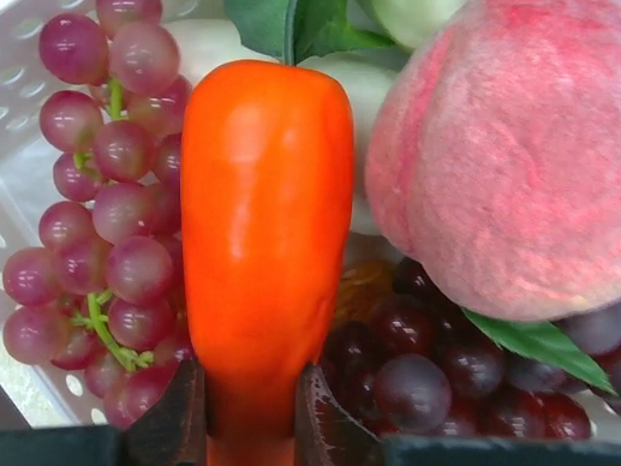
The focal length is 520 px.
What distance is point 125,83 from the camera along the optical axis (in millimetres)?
135

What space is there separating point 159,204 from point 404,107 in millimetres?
69

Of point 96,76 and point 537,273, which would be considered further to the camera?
point 96,76

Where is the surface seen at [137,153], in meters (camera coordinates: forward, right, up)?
(0.139, -0.047, 0.022)

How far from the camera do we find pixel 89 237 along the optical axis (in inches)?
5.63

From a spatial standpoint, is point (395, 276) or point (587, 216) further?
point (395, 276)

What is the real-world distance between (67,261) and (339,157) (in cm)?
8.2

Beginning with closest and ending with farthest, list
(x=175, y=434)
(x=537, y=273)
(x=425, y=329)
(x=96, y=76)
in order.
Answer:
(x=175, y=434) < (x=537, y=273) < (x=96, y=76) < (x=425, y=329)

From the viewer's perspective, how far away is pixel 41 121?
0.142 metres

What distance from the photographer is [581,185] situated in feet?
0.312

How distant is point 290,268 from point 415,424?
2.38 inches

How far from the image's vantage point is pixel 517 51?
101 millimetres

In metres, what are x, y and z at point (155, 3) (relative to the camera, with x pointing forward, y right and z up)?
(0.137, -0.042, 0.062)

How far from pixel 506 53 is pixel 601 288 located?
0.048 metres

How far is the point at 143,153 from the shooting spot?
0.459ft

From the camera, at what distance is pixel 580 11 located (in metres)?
0.100

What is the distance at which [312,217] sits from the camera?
0.109 metres

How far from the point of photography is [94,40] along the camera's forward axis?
13.3 cm

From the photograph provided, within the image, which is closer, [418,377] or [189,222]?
[189,222]

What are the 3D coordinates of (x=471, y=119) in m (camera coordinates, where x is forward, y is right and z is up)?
(0.106, 0.031, 0.022)

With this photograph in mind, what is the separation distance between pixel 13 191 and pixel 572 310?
194 millimetres

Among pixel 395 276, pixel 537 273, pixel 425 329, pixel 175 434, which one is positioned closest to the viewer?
pixel 175 434

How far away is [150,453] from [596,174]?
87mm
